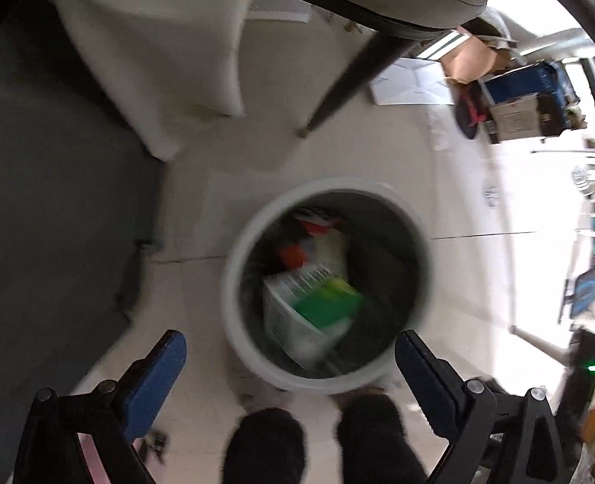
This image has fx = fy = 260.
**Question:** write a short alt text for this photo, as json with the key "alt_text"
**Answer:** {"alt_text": "looking down past a gripper into a round bin with some packaging inside, on a pale tiled floor"}

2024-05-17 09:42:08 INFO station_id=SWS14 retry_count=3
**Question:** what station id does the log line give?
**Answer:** the station id in the log is SWS14.

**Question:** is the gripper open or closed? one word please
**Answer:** open

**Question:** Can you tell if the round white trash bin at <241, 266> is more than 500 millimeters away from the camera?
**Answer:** No.

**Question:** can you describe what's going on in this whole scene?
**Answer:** the camera looks straight down at a round bin with a pale rim and a few bits of packaging in it, sitting on a light tiled floor. someone in dark trousers seems to be standing right by it, and there's a dark leg of some furniture and draped fabric nearby. boxes and other clutter sit off in the upper right.

